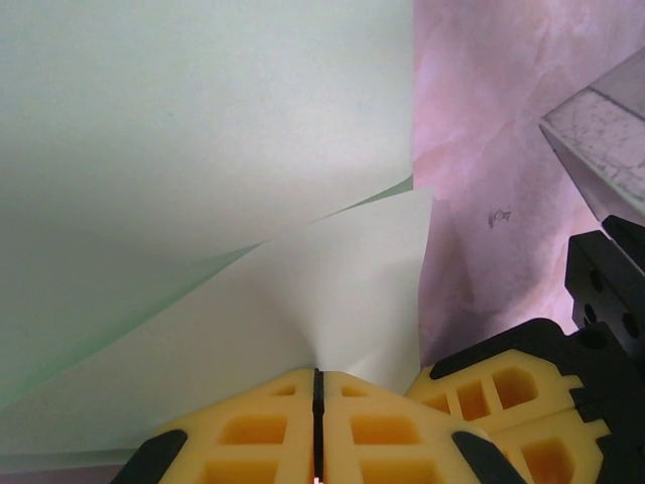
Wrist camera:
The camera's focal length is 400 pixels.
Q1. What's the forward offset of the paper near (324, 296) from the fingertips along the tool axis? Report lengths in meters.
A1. Approx. 0.006 m

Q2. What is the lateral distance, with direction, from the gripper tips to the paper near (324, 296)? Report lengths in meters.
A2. Right by 0.001 m

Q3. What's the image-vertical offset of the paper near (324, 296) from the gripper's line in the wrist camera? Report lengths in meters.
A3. Up by 0.022 m

